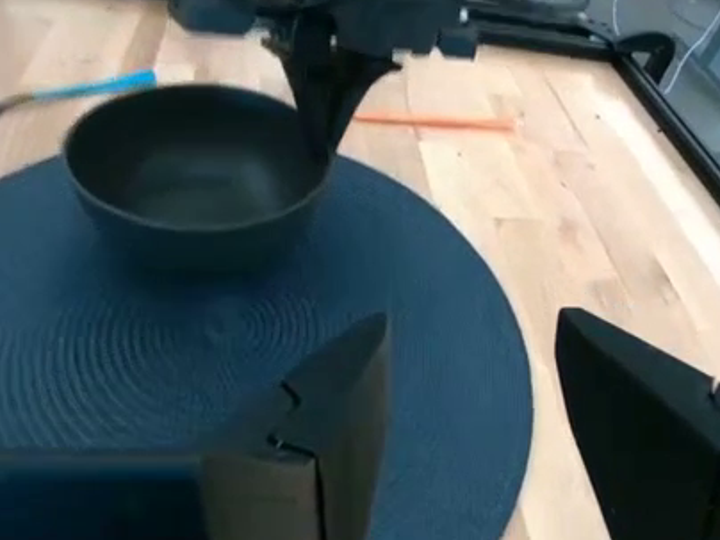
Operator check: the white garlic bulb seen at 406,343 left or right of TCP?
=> Not in frame
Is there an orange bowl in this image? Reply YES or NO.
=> NO
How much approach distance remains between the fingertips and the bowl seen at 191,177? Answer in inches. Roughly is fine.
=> 11 inches
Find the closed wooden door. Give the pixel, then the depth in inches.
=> No closed wooden door visible
